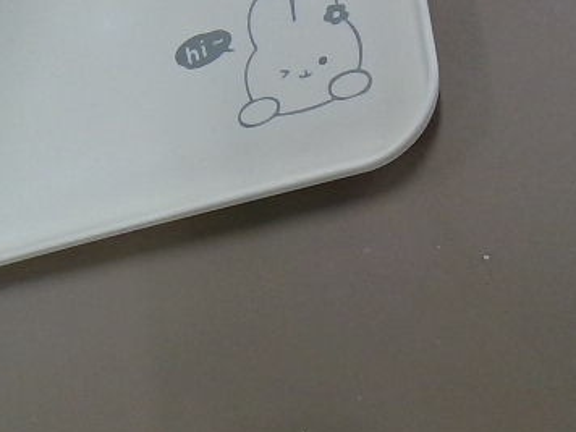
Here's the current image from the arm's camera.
> Which is further off, pixel x=369, y=216 or pixel x=152, y=104?
A: pixel x=152, y=104
B: pixel x=369, y=216
A
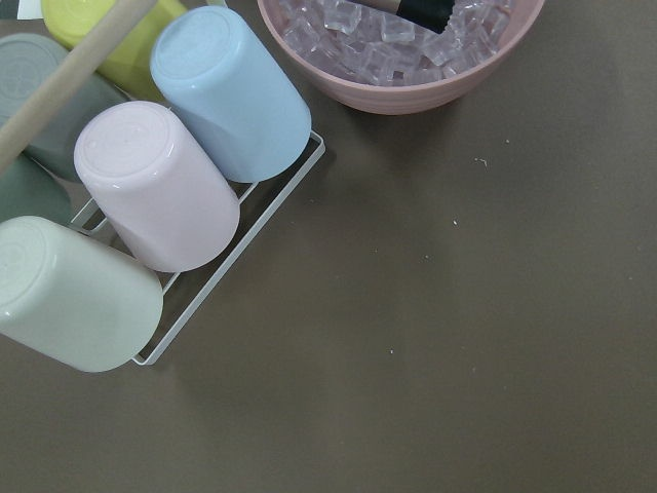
> Which is further off, pixel x=25, y=66 or pixel x=295, y=238?
A: pixel x=25, y=66
B: pixel x=295, y=238
B
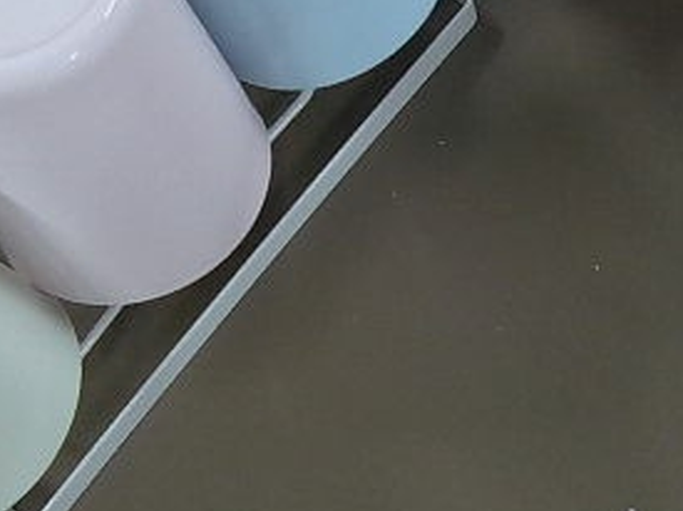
> Which is further off, pixel x=252, y=199 or pixel x=584, y=343?
A: pixel x=584, y=343
B: pixel x=252, y=199
A
